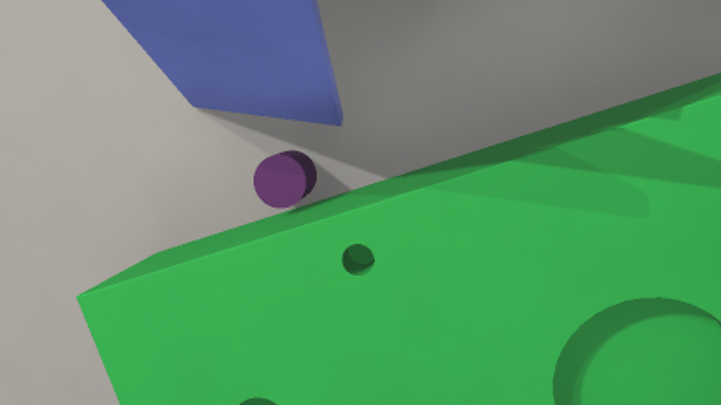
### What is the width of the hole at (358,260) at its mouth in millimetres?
about 9 mm

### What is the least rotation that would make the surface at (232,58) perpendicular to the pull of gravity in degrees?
about 70°

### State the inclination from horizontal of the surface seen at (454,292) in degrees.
about 0°

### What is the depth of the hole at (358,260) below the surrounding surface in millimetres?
about 15 mm

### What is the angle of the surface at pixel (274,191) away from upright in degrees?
about 90°

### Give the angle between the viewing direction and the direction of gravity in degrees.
about 10°

